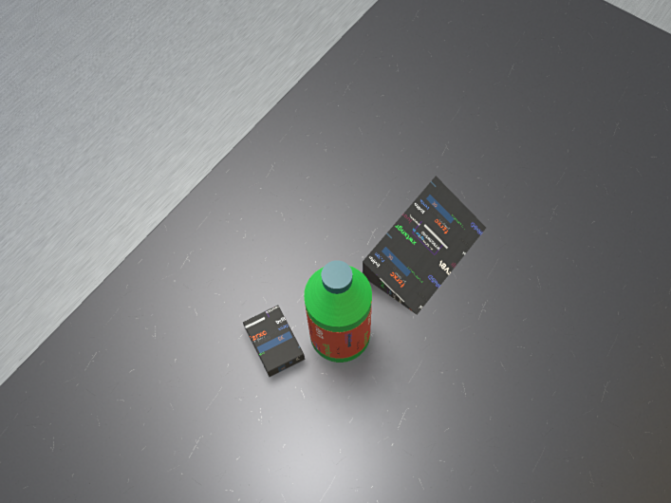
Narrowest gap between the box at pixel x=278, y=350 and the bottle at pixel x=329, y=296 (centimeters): 1.5
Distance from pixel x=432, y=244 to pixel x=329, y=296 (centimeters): 20.8
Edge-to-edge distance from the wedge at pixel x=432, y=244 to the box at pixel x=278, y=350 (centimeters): 10.6
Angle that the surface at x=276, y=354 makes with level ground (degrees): 0
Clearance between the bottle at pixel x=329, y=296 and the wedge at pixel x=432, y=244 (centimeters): 3.8
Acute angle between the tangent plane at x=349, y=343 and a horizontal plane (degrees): 90
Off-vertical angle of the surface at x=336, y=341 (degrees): 0
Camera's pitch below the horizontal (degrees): 64
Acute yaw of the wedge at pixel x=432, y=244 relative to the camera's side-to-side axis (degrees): 52
